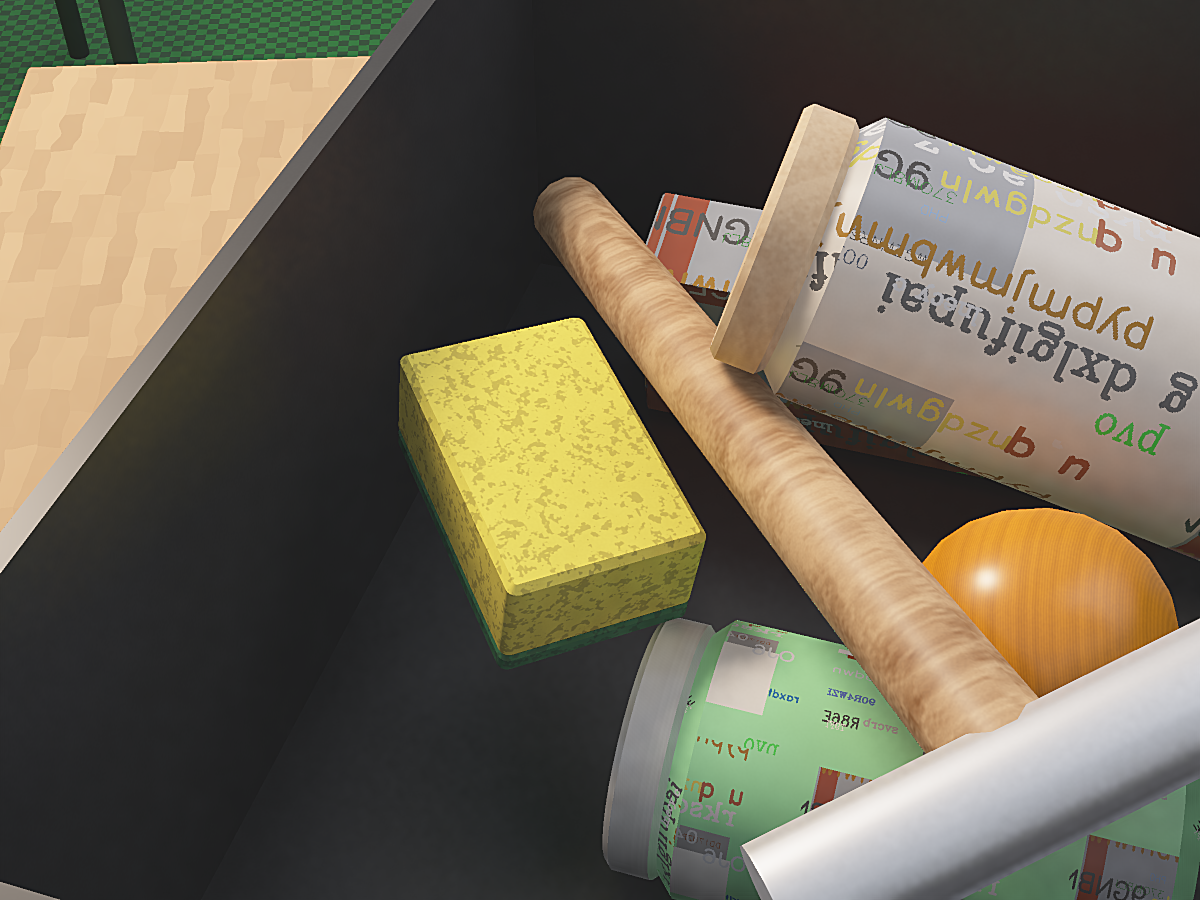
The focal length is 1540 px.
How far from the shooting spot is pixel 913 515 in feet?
1.795

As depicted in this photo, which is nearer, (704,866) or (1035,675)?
(1035,675)

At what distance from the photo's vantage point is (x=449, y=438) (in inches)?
16.19

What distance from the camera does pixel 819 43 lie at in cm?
54.1

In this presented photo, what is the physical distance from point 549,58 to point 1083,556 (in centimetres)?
31.9

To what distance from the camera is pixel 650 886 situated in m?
0.444

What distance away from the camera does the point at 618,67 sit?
0.572 metres

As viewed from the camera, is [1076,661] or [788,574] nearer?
[1076,661]

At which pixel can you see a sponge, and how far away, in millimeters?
(546, 491), 403 millimeters

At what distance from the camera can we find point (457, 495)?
406 millimetres

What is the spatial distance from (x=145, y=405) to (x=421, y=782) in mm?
169

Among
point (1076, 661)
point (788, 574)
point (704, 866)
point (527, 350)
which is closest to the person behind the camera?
point (1076, 661)

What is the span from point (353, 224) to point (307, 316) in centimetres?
3.5

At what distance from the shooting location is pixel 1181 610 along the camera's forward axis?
517mm

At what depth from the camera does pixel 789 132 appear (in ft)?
1.869

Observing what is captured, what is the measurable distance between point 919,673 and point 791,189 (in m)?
0.121

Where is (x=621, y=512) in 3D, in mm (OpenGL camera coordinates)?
(6, -16, -402)

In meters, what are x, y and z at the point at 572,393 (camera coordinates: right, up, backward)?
(-0.008, 0.016, -0.427)
